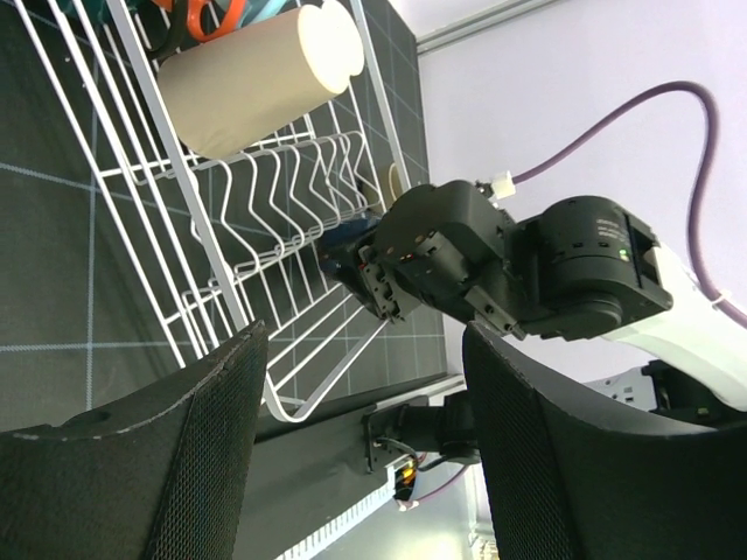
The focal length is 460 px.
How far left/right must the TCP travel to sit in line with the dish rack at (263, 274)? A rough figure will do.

left 0.11 metres

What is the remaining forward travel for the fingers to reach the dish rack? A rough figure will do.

0.22 metres

